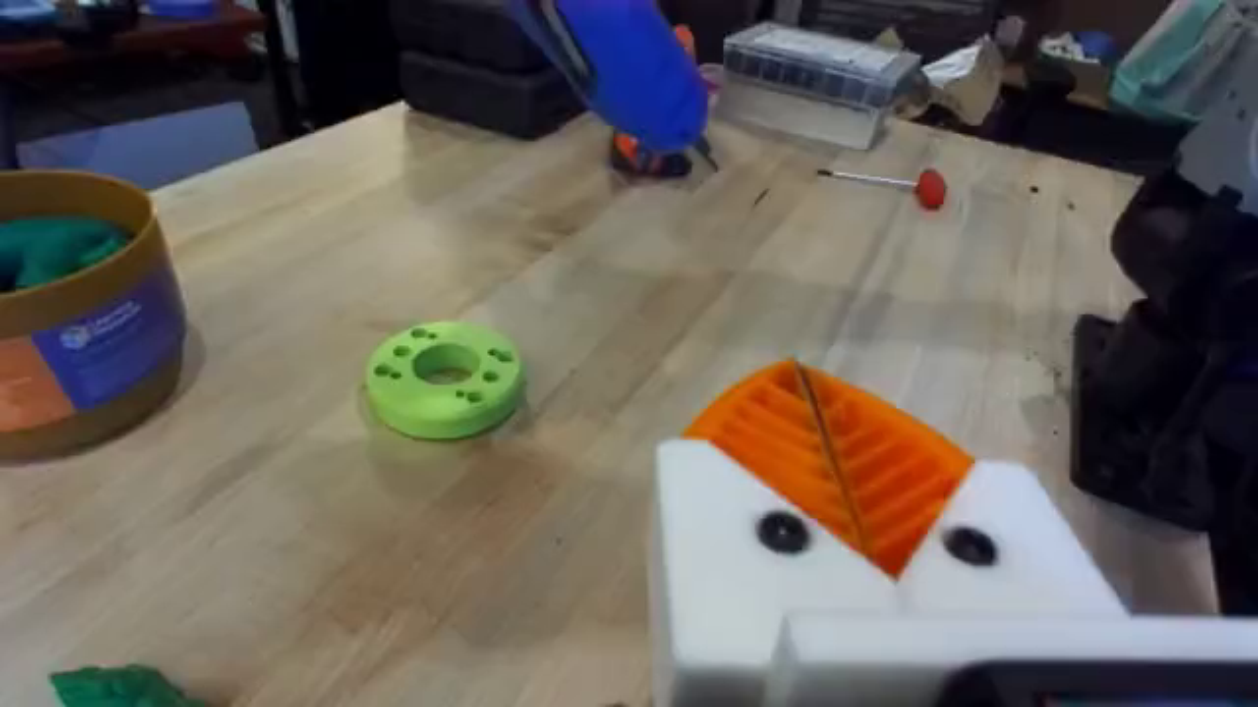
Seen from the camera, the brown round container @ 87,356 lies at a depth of 33.7 cm.
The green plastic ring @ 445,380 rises 2.1 cm from the table.
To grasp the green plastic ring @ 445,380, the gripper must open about 8.6 cm.
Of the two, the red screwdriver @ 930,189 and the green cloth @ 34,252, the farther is the red screwdriver.
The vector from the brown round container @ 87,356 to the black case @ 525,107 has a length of 48.2 cm.
